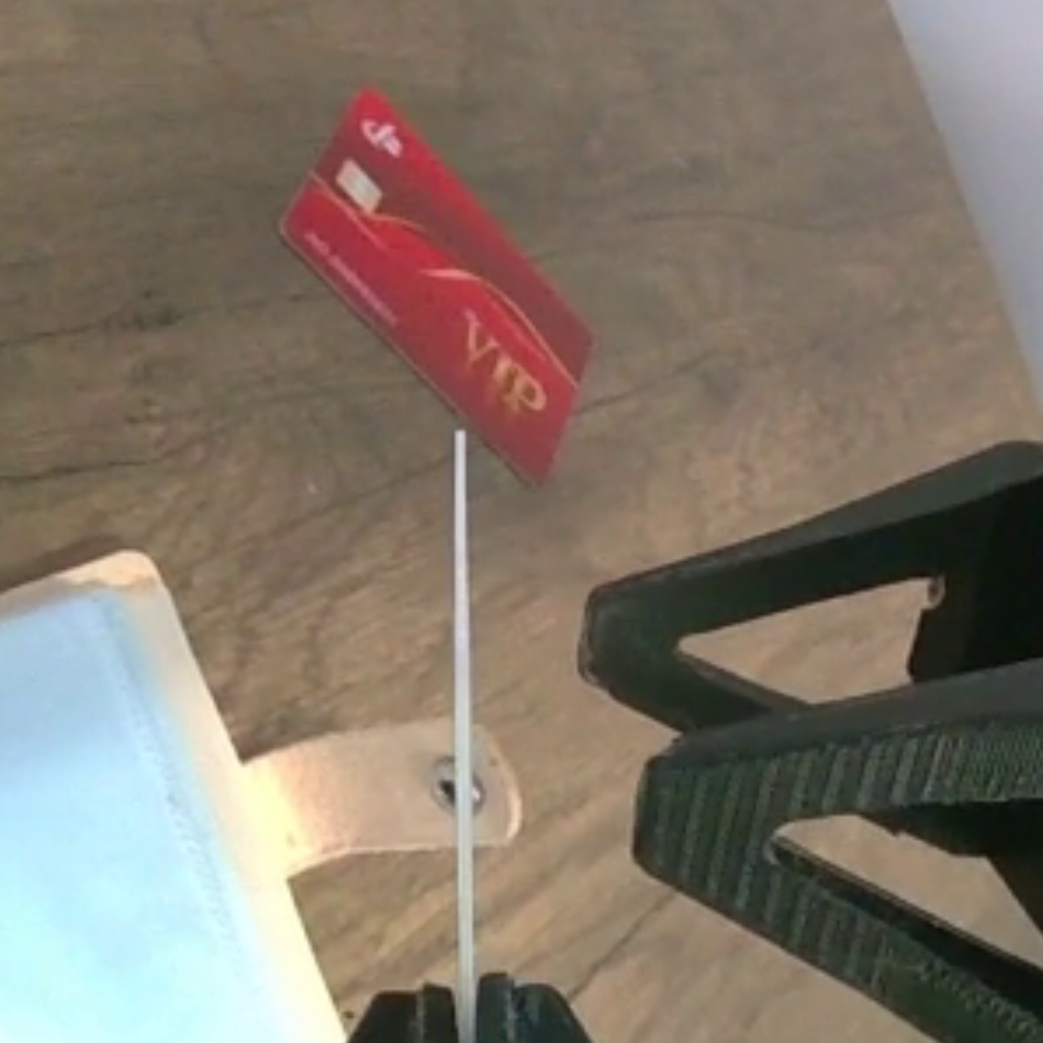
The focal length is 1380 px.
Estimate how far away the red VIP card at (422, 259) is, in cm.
33.1
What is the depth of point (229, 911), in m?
0.217
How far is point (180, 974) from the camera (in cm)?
20.7
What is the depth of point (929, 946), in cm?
15.6
